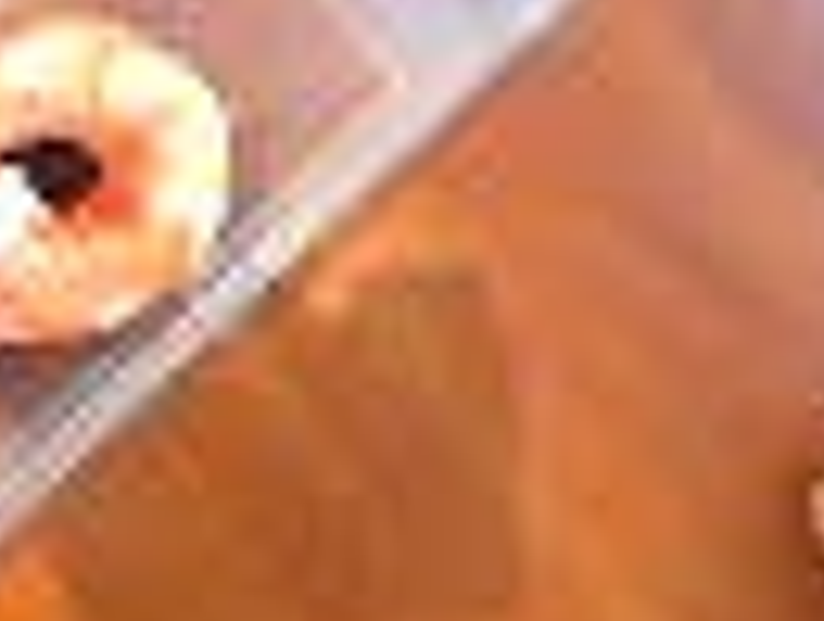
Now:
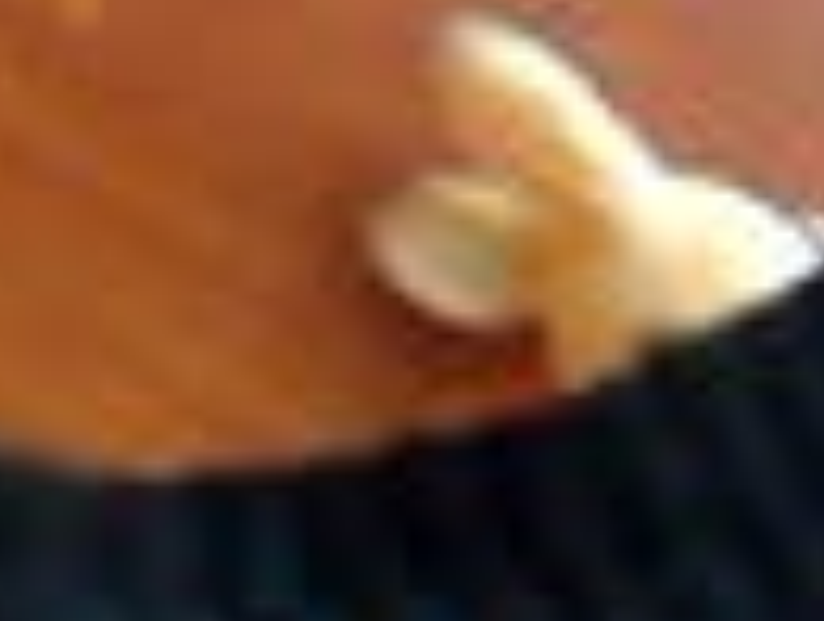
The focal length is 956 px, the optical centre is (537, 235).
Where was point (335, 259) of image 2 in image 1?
[786, 503]
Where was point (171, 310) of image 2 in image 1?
[672, 512]
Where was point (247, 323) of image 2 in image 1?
[715, 532]
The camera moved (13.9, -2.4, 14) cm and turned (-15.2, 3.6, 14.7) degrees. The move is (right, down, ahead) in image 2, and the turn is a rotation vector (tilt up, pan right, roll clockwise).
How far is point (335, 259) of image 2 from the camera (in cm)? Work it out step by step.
In image 1: (786, 503)
Lens distortion: too large to triangulate
Estimated depth: about 25.4 cm
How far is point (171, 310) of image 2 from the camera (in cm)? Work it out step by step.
In image 1: (672, 512)
Lens distortion: too large to triangulate
Estimated depth: about 24.3 cm
